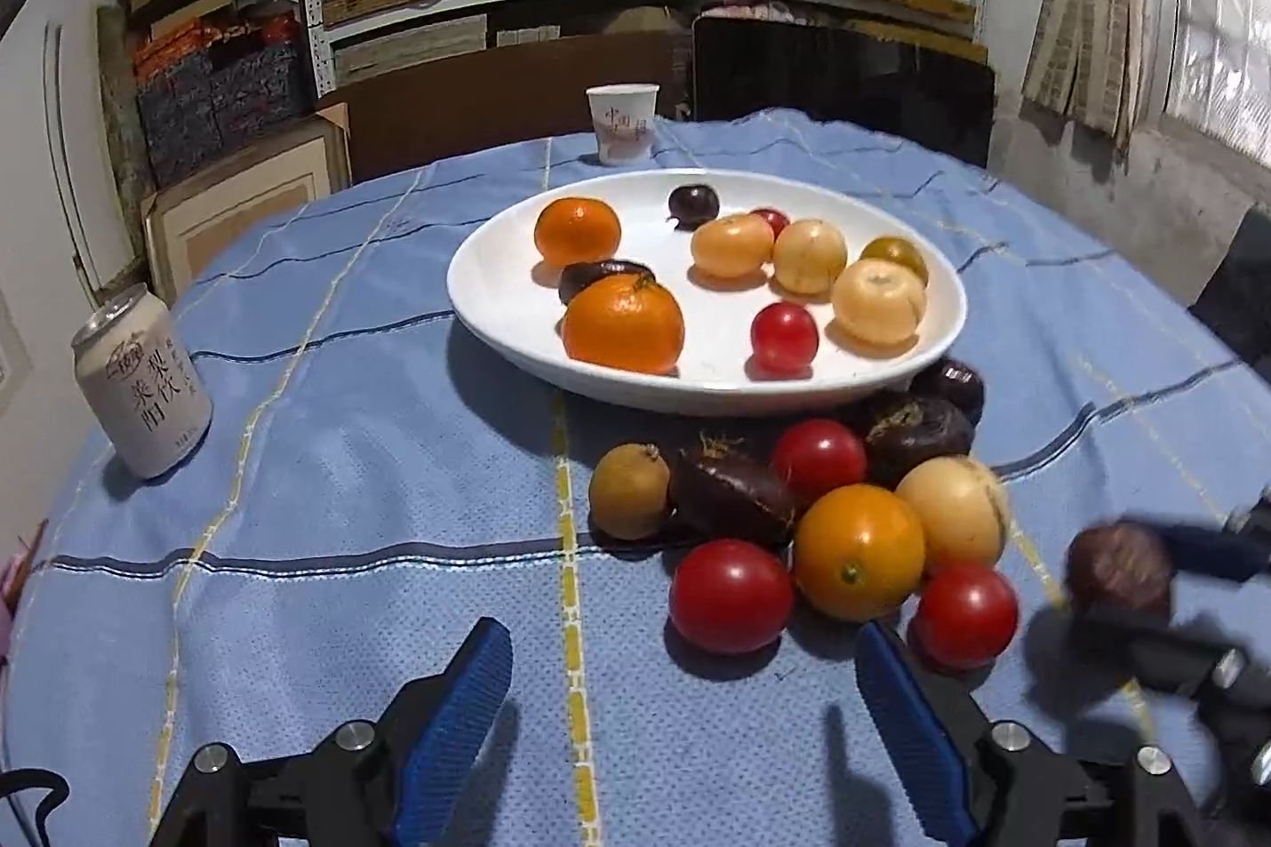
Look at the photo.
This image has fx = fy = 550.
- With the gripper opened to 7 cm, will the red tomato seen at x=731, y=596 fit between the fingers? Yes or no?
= Yes.
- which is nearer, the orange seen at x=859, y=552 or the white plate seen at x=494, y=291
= orange
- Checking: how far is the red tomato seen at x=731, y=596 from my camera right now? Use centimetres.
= 13.1
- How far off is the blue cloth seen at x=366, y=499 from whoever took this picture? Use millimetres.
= 180
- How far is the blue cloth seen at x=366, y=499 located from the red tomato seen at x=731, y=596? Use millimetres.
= 140
